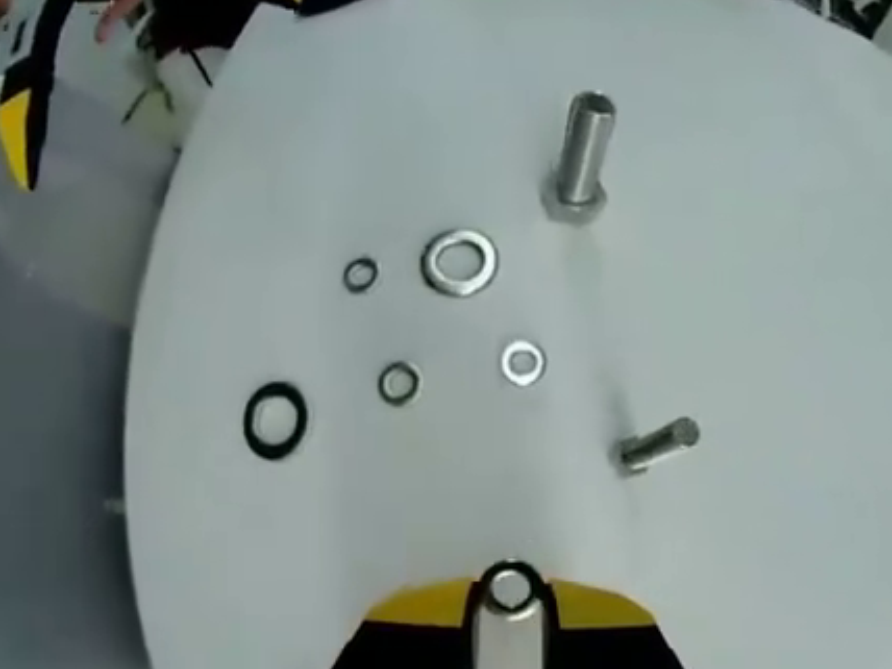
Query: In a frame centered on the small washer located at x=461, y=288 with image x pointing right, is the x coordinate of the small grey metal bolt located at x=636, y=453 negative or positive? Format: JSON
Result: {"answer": "positive"}
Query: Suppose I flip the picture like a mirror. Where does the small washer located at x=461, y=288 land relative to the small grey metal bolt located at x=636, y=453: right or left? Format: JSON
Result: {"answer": "right"}
